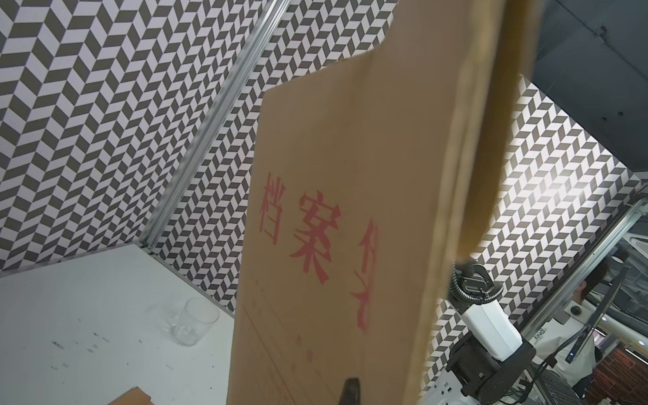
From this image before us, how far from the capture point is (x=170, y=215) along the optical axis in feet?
2.64

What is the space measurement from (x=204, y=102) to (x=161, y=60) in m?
0.16

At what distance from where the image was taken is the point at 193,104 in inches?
27.14

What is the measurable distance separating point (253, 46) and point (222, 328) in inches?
26.04

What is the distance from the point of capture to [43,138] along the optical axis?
1.524 feet

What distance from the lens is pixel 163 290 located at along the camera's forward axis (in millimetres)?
689

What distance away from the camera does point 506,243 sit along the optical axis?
0.68 meters

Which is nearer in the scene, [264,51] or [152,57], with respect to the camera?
[152,57]

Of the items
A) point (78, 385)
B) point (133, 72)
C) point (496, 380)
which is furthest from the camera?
point (133, 72)

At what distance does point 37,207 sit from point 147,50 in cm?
31.9

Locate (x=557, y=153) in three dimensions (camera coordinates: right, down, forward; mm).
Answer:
(578, -115, 654)

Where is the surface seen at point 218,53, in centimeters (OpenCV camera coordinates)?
(-23.2, -30.9, 66.2)

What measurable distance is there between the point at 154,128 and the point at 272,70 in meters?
0.31

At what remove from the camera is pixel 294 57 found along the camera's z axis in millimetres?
733

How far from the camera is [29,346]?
0.45 m

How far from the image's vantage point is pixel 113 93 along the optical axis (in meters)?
0.52

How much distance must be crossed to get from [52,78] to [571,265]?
111.3 centimetres

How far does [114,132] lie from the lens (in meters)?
0.56

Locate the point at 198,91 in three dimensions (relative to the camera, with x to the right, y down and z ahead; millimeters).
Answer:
(-285, -237, 679)

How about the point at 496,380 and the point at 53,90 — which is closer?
the point at 496,380

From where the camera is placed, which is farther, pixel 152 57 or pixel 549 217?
pixel 549 217

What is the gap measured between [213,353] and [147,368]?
0.13 meters

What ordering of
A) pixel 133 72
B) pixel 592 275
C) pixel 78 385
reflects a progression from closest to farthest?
pixel 78 385 → pixel 133 72 → pixel 592 275
